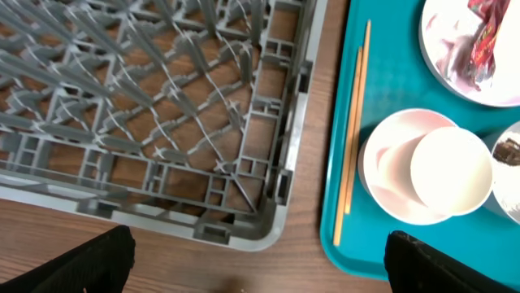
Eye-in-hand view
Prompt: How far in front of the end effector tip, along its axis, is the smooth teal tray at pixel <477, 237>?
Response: 16.7 centimeters along the approach axis.

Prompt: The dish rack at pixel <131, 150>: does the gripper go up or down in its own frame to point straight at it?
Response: In the gripper's own frame, pointing straight at the dish rack at pixel <131, 150> requires the gripper to move down.

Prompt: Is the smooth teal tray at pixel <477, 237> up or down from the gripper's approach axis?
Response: In gripper coordinates, pointing straight at the smooth teal tray at pixel <477, 237> requires the gripper to move down.

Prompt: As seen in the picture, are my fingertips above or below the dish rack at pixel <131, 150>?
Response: The fingertips appear below the dish rack at pixel <131, 150> in the picture.

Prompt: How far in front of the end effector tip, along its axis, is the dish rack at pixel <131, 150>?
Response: 17.5 centimeters along the approach axis.

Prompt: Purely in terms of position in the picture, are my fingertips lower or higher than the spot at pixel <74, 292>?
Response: The fingertips are higher in the picture.

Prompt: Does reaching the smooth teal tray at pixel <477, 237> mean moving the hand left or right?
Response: For the smooth teal tray at pixel <477, 237>, it's right.

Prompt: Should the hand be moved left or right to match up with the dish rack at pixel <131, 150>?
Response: Confirmed: left.

